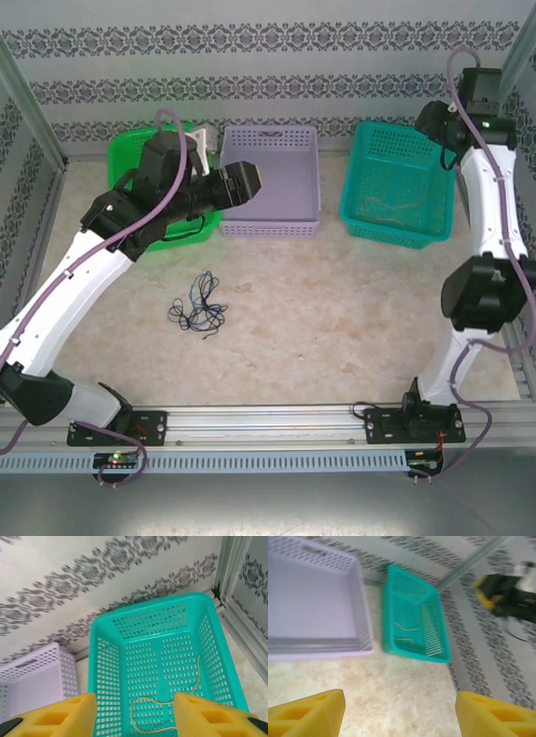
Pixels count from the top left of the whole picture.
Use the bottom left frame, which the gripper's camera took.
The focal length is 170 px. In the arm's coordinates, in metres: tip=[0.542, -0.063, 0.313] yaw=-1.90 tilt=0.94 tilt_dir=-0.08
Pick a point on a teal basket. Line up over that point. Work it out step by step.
Teal basket: at (104, 661)
Where the gripper would land: (179, 712)
Error right in the image ≈ -0.146 m
Error up in the image ≈ 0.105 m
Image right, in the arm's axes = (cos(yaw), sin(yaw)) = (cos(-1.90), sin(-1.90)) = (-0.323, -0.946)
Image up, in the arm's axes = (-sin(yaw), cos(yaw)) = (0.946, -0.323)
Move = error right × image right + error up × image up = -0.146 × (-0.323, -0.946) + 0.105 × (0.946, -0.323) = (0.146, 0.104) m
New position = tip + move = (0.542, -0.063) + (0.146, 0.104) = (0.688, 0.041) m
Distance to move = √(0.146² + 0.104²) = 0.179 m
Lined up before the move (within 0.02 m)? 0.179 ≥ 0.02, so no
